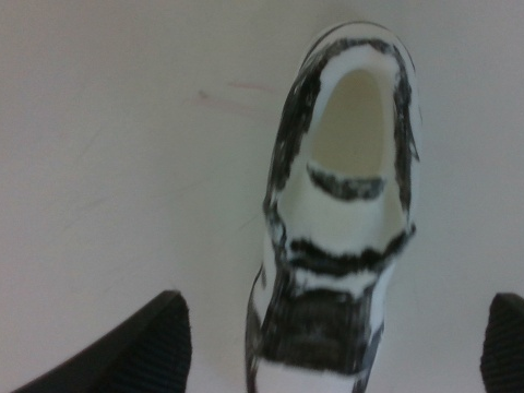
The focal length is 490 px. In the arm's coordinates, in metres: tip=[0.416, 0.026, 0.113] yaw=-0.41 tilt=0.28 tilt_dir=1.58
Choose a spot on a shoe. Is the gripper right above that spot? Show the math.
Shoe: at (335, 290)
Going straight down, the gripper lands at: (346, 274)
Offset right in the picture: about -0.005 m
Offset up in the picture: about -0.006 m
Picture right, in the arm's axes = (cos(yaw), sin(yaw)) = (cos(-0.41), sin(-0.41)) = (0.917, -0.399)
Picture up, in the arm's axes = (-sin(yaw), cos(yaw)) = (0.399, 0.917)
Move = offset right * picture right + offset up * picture up = -0.005 * (0.917, -0.399) + (-0.006) * (0.399, 0.917) = (-0.007, -0.004) m
Goal = tip + move = (0.416, 0.026) + (-0.007, -0.004) = (0.409, 0.022) m
Distance to move = sqrt((-0.007)^2 + (-0.004)^2) = 0.008 m
Lined up (within 0.02 m)? 0.008 < 0.02, so yes
